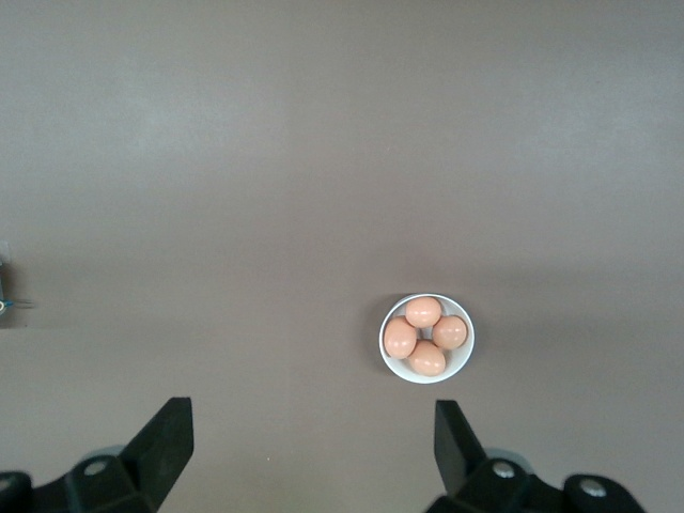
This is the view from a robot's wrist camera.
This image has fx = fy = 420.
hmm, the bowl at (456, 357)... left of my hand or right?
Going by the photo, right.
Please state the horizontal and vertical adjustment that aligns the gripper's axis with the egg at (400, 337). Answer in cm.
Move 8.4 cm right and 8.0 cm down.
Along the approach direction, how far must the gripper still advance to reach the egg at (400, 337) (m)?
Something like 0.346 m.
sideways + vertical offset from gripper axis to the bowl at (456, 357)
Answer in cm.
It's 15.8 cm right and 11.0 cm down.
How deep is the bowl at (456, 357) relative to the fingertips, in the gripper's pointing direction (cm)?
Approx. 35.5 cm.
